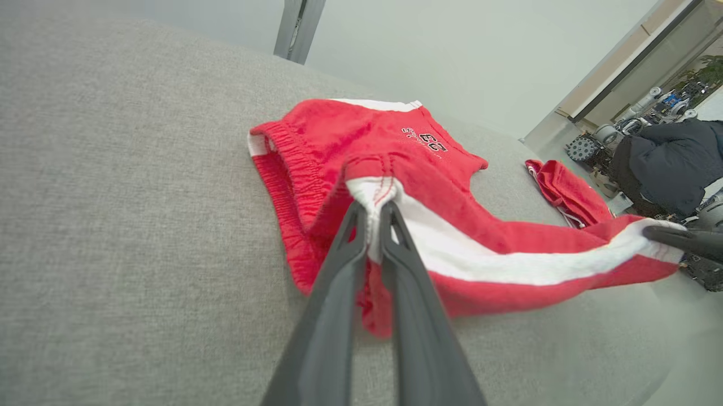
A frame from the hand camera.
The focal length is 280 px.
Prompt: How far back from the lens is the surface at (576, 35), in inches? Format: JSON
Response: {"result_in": 32.6}

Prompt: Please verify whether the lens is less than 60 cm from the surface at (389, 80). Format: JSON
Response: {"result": false}

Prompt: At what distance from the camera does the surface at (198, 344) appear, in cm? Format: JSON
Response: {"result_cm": 12.9}

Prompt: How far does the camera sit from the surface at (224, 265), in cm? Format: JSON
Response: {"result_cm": 15.5}

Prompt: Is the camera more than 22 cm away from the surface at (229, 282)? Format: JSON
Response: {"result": false}

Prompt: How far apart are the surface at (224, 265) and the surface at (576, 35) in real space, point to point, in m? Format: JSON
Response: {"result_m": 1.139}

